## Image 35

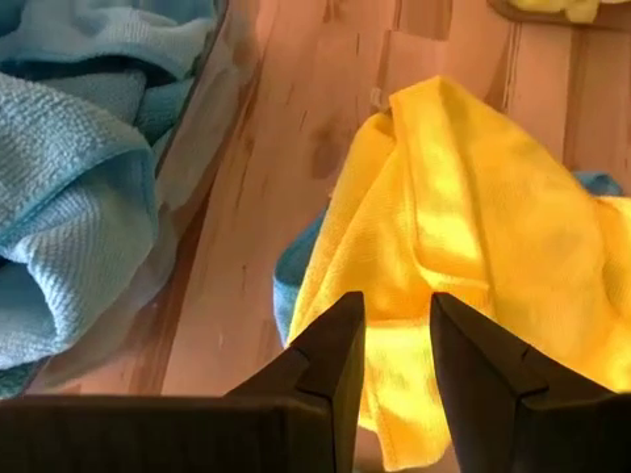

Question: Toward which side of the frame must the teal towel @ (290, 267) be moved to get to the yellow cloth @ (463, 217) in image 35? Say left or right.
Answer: right

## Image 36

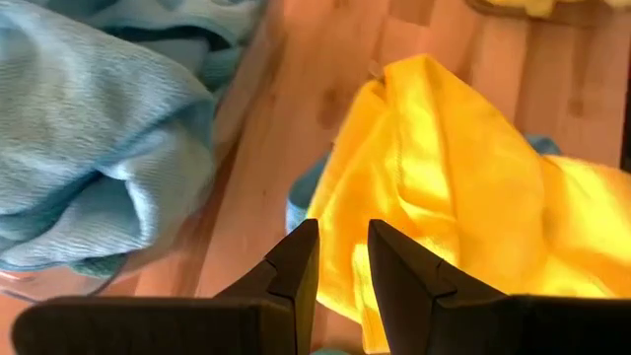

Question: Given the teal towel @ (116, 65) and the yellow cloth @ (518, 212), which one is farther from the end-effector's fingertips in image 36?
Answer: the yellow cloth

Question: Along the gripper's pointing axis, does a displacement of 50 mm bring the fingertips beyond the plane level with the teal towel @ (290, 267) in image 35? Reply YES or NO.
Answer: NO

